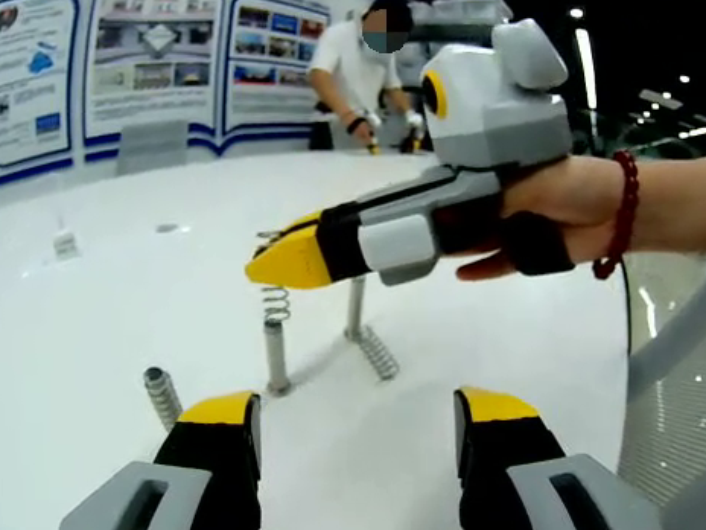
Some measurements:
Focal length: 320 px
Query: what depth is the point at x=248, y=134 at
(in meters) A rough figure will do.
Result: 2.25 meters from the camera.
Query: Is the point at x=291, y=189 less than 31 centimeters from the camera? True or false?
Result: false
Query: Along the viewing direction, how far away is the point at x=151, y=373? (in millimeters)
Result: Close to 134 millimeters.
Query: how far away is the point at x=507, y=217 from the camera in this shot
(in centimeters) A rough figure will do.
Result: Approximately 14 centimeters.
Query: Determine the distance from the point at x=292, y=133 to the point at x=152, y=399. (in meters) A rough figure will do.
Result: 2.73 meters
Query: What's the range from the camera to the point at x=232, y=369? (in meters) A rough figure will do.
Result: Somewhere near 0.22 meters.
